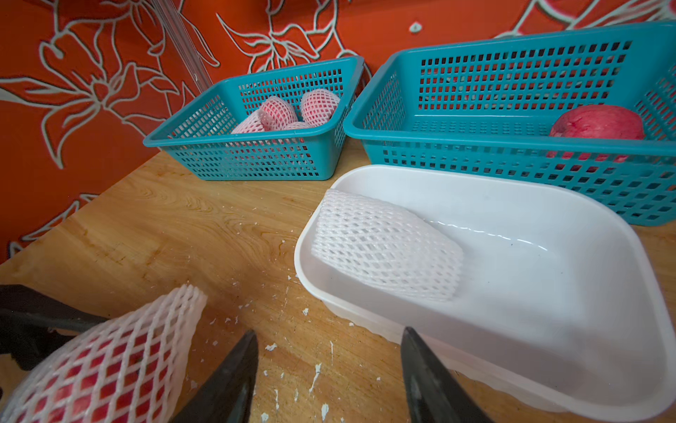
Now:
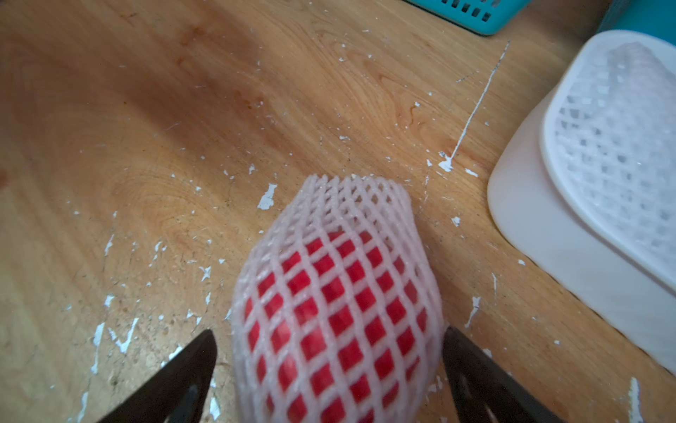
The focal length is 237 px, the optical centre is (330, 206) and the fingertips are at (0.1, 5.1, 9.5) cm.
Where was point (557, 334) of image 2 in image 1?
[379, 371]
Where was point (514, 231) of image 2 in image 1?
[327, 306]
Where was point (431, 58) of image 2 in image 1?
[293, 207]
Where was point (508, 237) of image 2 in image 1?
[333, 310]
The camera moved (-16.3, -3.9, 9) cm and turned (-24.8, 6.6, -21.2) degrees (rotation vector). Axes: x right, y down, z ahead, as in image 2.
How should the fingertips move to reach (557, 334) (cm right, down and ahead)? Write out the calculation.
Same point in image 1: (379, 371)
Lens distortion: small
Without the rotation = (379, 371) rotated by (24.8, -6.6, 21.2) degrees = (311, 250)
Shift in x = 311 - 557 = -246 px
Pixels from centre = 311 - 330 = -19 px
Depth = (focal length * move right - pixels from centre * move ahead) / shift = (237 * (-16.3) - (-19) * 9) / (-246) = (-3863.1 - (-171)) / (-246) = -3692.1 / (-246) = 15.0 cm
Right of the camera: about 14.4 cm
Down from the camera: about 7.6 cm
From the fingertips = (right, down, depth) - fingertips = (14.4, 7.6, 15.0) - (0.1, 5.1, 9.5) = (14.3, 2.5, 5.5) cm
Between the fingers? no
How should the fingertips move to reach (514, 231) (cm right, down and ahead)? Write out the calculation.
Same point in image 1: (327, 306)
Lens distortion: small
Without the rotation = (327, 306) rotated by (24.8, -6.6, 21.2) degrees = (285, 189)
Shift in x = 285 - 514 = -229 px
Pixels from centre = 285 - 330 = -45 px
Depth = (focal length * move right - pixels from centre * move ahead) / shift = (237 * (-16.3) - (-45) * 9) / (-229) = (-3863.1 - (-405)) / (-229) = -3458.1 / (-229) = 15.1 cm
Right of the camera = (x - centre x) * depth / focal length = (514 - 330) * 15.1 / 237 = 11.7 cm
Down from the camera = (y - centre y) * depth / focal length = (231 - 206) * 15.1 / 237 = 1.6 cm
From the fingertips = (right, down, depth) - fingertips = (11.7, 1.6, 15.1) - (0.1, 5.1, 9.5) = (11.6, -3.5, 5.6) cm
Between the fingers? no
